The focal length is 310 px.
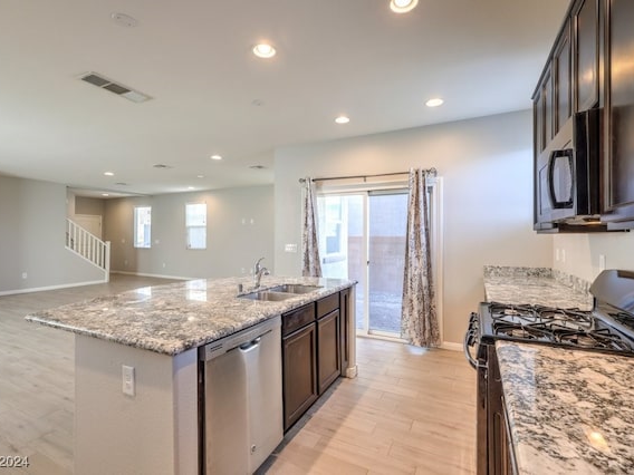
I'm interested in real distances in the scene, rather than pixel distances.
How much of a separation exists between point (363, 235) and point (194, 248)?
6.66m

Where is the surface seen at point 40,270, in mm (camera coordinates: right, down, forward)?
(-6647, 794, 7659)

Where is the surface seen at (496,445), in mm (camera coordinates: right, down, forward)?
(711, 825, 1225)

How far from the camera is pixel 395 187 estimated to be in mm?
4044

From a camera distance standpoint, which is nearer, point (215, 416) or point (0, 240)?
point (215, 416)

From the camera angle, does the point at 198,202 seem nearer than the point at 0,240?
No

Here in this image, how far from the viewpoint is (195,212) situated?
373 inches

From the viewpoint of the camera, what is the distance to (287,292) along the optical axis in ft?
9.35

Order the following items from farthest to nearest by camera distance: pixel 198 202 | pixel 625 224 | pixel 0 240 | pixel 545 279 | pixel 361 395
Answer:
pixel 198 202 > pixel 0 240 > pixel 545 279 > pixel 361 395 > pixel 625 224

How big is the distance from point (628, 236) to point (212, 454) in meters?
2.41

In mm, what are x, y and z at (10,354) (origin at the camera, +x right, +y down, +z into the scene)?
(-3429, 1307, 3568)

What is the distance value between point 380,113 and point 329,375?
2.73m

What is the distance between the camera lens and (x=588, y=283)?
87.2 inches

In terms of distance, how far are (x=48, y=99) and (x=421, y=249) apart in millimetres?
4222

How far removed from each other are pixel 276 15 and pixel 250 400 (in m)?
2.27

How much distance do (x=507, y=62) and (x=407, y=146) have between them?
1562 mm

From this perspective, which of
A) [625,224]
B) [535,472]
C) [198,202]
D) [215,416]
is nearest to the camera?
[535,472]

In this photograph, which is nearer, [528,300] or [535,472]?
[535,472]

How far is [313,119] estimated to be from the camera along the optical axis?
364cm

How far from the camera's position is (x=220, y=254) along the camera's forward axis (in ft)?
29.5

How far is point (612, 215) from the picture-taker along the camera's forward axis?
105 centimetres

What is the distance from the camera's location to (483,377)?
1.41 metres

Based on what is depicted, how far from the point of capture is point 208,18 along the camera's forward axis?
77.0 inches
